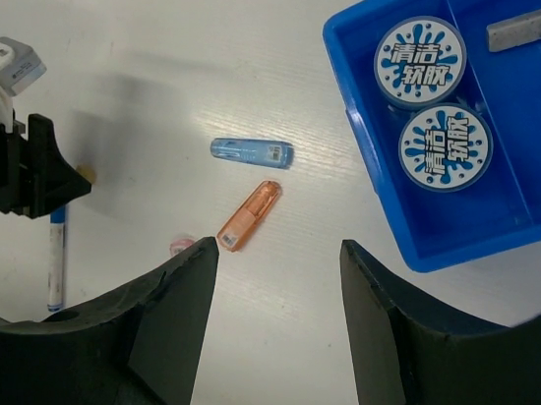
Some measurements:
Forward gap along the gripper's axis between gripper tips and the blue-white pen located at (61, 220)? 19.7 cm
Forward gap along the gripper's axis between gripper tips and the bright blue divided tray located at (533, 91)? 18.9 cm
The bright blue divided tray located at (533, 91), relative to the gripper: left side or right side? right
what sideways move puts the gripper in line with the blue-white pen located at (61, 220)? left 27.8 cm
